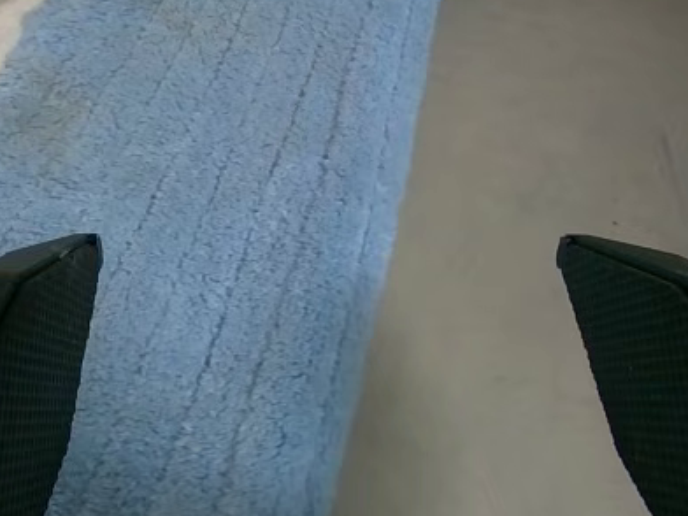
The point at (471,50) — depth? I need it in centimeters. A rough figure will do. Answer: 20 cm
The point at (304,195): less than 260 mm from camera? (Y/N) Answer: Y
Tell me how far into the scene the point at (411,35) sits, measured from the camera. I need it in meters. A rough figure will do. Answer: 0.19 m
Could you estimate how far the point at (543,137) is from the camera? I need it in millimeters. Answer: 187 mm
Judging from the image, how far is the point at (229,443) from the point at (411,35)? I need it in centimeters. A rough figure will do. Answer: 13 cm
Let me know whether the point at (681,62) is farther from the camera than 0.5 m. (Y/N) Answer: N
